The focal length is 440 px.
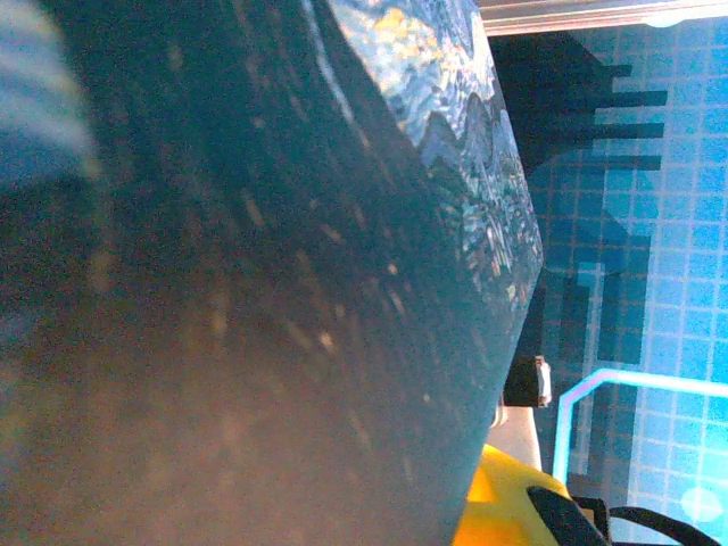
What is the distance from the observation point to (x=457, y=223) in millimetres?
80

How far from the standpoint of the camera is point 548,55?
62.9cm

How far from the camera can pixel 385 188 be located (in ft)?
0.199

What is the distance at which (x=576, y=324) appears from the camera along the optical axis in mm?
619

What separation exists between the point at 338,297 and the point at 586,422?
67.9cm

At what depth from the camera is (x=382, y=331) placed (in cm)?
5.6

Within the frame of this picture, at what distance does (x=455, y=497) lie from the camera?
0.063 metres

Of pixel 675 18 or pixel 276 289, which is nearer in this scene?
pixel 276 289

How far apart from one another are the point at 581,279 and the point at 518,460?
488 mm

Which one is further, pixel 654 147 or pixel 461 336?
pixel 654 147

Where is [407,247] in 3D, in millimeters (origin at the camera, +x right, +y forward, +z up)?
(6, 64, 4)

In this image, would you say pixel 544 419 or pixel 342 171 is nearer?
pixel 342 171

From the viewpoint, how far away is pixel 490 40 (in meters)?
0.654

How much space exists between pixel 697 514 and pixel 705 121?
0.513 m

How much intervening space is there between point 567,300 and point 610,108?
0.272 metres

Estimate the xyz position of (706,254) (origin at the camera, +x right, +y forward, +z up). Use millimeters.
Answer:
(446, 569, 24)

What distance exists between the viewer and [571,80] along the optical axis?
620 mm
